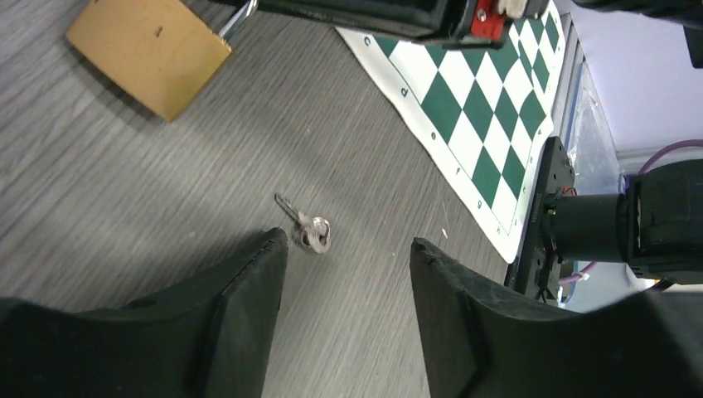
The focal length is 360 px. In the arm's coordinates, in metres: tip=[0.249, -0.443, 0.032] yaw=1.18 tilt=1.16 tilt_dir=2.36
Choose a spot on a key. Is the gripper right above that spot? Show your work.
Key: pixel (311, 236)
Going straight down, the gripper lands at: (314, 244)
Error right in the picture ≈ -0.003 m
Error up in the picture ≈ 0.004 m
Picture right, in the arm's axes = (cos(yaw), sin(yaw)) = (cos(1.18), sin(1.18)) = (0.381, 0.925)
Picture up, in the arm's axes = (-sin(yaw), cos(yaw)) = (-0.925, 0.381)
Move = error right × picture right + error up × picture up = -0.003 × (0.381, 0.925) + 0.004 × (-0.925, 0.381) = (-0.005, -0.001) m
Goal = tip + move = (0.249, -0.443) + (-0.005, -0.001) = (0.244, -0.444) m
Length of the move = √((-0.005)² + (-0.001)²) = 0.005 m
Lined up (within 0.02 m)? 0.005 < 0.02, so yes
